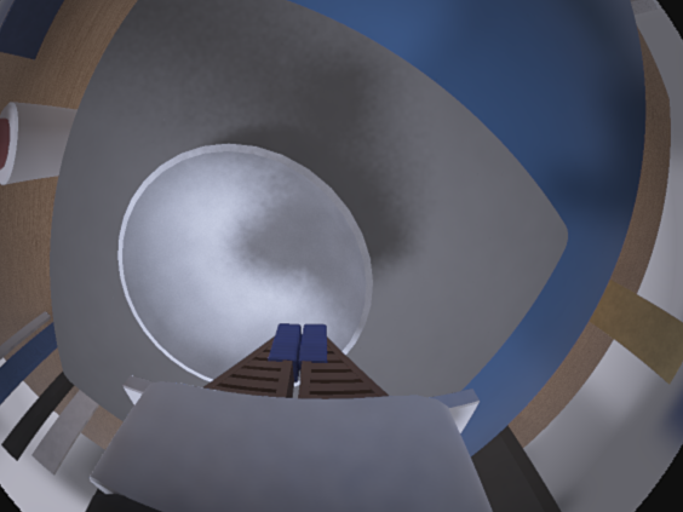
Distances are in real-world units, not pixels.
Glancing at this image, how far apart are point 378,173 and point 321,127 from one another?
43 millimetres

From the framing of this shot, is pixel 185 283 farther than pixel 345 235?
Yes

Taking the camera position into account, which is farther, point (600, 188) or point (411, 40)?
point (600, 188)

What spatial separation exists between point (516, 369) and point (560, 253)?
5.69 inches

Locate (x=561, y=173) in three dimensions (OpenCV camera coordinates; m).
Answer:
(0.198, -0.069, 0.159)

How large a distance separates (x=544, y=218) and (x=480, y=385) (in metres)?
0.185

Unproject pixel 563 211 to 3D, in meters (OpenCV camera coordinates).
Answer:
(0.209, -0.038, 0.171)

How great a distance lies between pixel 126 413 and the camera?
201mm

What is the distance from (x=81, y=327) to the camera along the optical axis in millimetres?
156

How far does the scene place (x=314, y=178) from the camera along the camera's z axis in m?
0.093

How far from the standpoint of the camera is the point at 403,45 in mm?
119

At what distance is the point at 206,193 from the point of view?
0.394 feet

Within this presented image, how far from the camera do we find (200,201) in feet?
0.403

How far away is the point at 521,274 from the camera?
181 millimetres

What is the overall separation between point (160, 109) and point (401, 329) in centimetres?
22.8

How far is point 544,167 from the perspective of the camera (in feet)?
0.510
